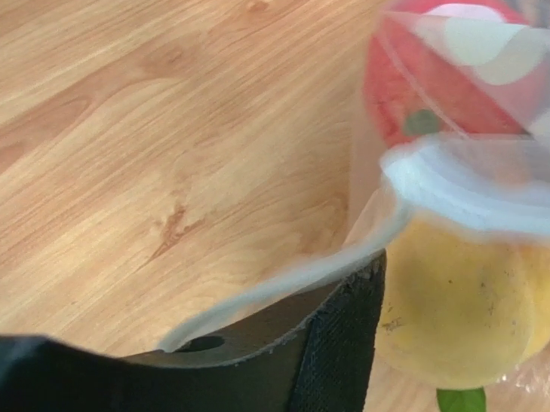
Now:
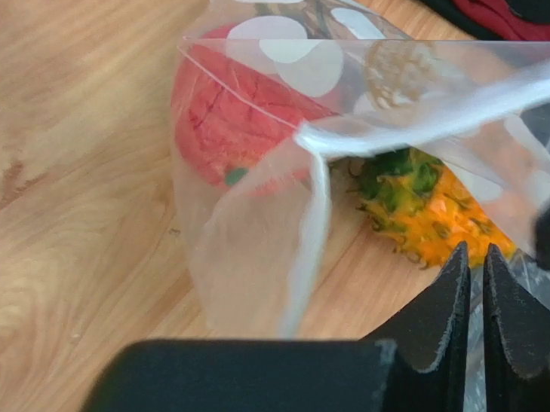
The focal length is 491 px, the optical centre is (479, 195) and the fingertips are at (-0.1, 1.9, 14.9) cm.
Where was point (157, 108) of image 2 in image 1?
[312, 152]
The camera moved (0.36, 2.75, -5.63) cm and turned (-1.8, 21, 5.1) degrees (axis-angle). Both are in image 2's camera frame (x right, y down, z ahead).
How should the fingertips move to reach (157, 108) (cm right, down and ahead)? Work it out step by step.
In image 1: (312, 152)
Lens distortion: small
With the camera's turn undone = (312, 152) rotated by (1.8, -21, -5.1) degrees = (64, 152)
Parallax in x = 64 - 157 = -93 px
Pixels from centre = 64 - 479 = -415 px
Depth = (focal length × move right - pixels from centre × move ahead) / parallax = (491 × 0.36 - (-415) × (-5.63)) / (-93) = (176.76 - 2336.45) / (-93) = -2159.69 / (-93) = 23.2 cm
Right of the camera ≈ -15.4 cm
Down from the camera ≈ -4.2 cm
Offset = (right, down, depth) - fingertips = (-15.4, -4.2, 23.2) - (-0.1, 1.9, 14.9) = (-15.3, -6.1, 8.3) cm
Between the fingers? no
